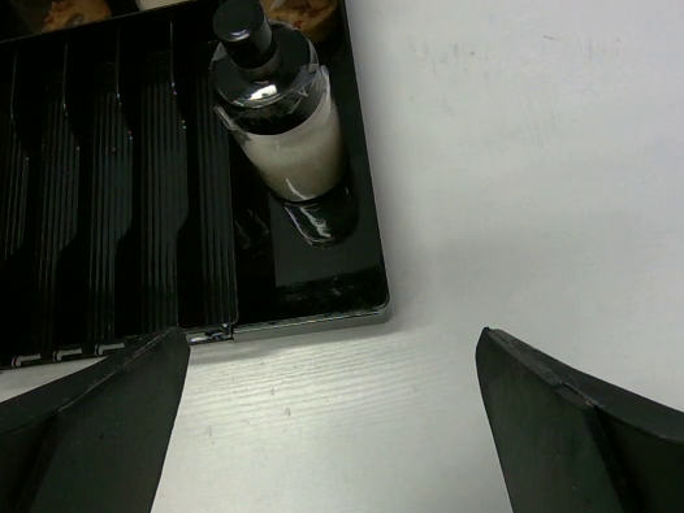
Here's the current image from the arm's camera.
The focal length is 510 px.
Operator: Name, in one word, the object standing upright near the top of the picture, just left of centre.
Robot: Bottle
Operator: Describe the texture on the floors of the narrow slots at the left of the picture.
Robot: They have fine parallel ridges running along their length.
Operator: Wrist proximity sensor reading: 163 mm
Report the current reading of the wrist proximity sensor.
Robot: The wrist proximity sensor reads 163 mm.
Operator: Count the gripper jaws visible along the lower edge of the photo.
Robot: There are two gripper jaws visible.
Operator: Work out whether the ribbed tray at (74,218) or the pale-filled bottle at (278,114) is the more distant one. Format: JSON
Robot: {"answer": "ribbed tray"}
